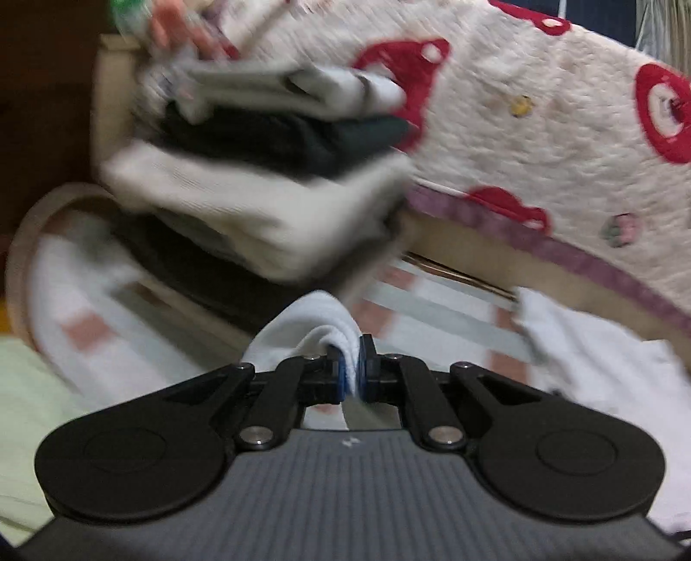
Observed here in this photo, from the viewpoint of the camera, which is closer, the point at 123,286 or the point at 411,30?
the point at 123,286

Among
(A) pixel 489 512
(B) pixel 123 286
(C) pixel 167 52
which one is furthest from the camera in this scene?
(C) pixel 167 52

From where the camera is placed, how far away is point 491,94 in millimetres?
461

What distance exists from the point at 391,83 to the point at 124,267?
0.467m

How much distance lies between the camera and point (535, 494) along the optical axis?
0.039 meters

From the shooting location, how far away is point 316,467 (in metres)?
0.052

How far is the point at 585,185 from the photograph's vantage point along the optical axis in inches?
17.05

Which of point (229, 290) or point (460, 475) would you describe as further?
point (229, 290)

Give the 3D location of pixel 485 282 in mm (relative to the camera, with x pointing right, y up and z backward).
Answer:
(262, -30, -582)

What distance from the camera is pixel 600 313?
19.24 inches

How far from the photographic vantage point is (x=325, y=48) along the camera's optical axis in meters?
0.565

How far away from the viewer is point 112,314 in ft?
1.056

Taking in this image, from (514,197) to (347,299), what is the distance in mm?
343

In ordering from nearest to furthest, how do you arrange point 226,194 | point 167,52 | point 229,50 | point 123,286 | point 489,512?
point 489,512 < point 226,194 < point 123,286 < point 167,52 < point 229,50

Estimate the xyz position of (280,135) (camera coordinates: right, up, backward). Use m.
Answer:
(-0.052, 0.101, -0.230)

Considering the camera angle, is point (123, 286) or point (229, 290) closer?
point (229, 290)

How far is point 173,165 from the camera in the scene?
27.0 cm

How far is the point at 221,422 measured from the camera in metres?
0.067

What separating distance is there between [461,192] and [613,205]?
290 mm

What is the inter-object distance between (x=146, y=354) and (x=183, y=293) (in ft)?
0.313

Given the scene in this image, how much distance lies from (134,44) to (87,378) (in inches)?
26.64

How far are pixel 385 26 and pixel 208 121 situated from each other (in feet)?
1.538

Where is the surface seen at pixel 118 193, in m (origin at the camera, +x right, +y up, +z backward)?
(-0.237, 0.076, -0.266)
